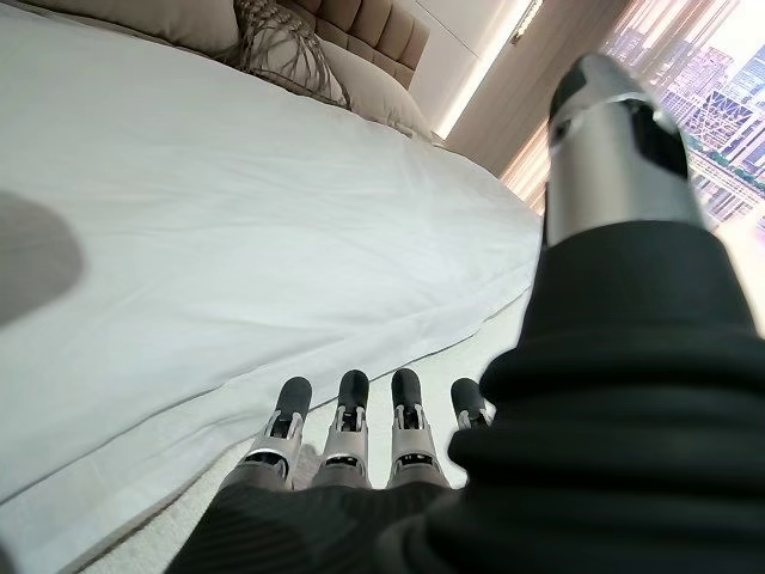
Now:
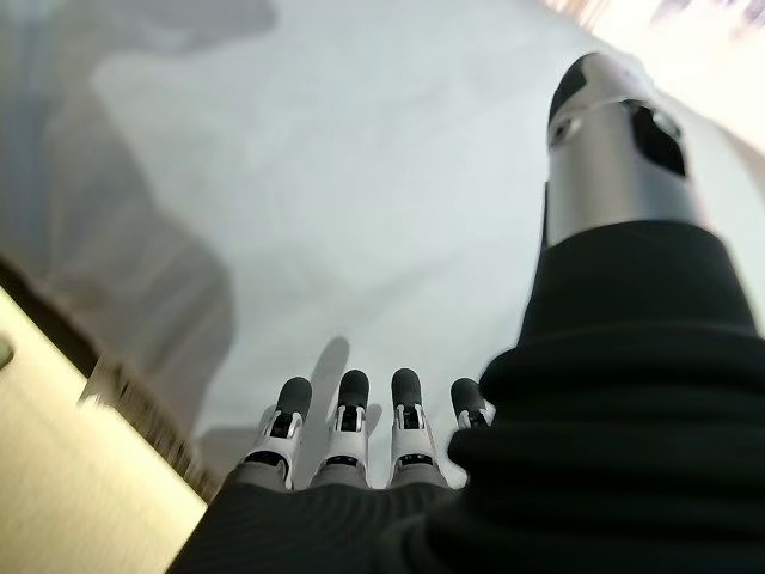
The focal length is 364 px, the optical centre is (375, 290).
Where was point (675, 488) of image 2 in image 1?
on the gripper
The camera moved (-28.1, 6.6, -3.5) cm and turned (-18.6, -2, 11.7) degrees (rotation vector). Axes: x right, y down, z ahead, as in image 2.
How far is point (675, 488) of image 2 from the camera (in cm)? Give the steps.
Match in image 1: it moves with the camera, so can't triangulate
Depth by eye ≈ 4.4 cm
